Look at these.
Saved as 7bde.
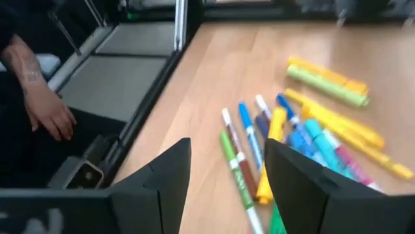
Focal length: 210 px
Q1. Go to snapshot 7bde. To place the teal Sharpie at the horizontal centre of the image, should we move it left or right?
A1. Left

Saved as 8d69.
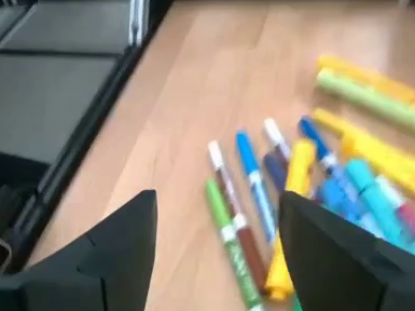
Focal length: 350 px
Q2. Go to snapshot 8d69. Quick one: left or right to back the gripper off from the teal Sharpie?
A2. Left

